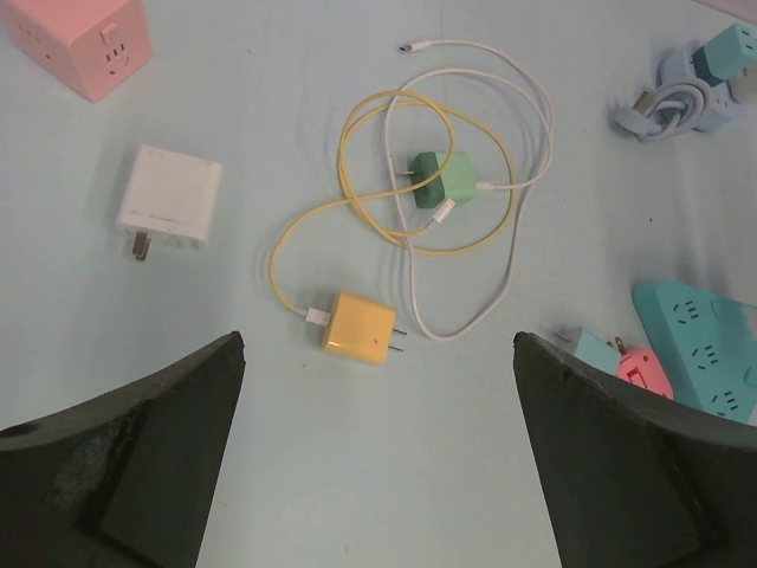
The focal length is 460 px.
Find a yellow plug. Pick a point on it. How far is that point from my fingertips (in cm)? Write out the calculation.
Where the fingertips would meet: at (376, 342), depth ≈ 14.9 cm
Yellow plug: at (358, 326), depth ≈ 31.3 cm
Ahead = object depth − fingertip depth = 31.3 − 14.9 = 16.4 cm
Right of the fingertips ≈ -1.4 cm
Down from the fingertips ≈ 0.8 cm
Straight-line distance = √(ahead² + right² + down²) = √(16.4² + (-1.4)² + 0.8²) = 16.5 cm
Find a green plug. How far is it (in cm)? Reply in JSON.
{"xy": [444, 180], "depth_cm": 36.2}
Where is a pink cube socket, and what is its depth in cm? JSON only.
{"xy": [89, 43], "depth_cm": 27.6}
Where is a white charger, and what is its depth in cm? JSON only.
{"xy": [169, 201], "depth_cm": 28.9}
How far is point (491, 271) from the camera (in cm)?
38.8
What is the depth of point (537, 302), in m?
0.397
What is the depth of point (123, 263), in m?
0.299
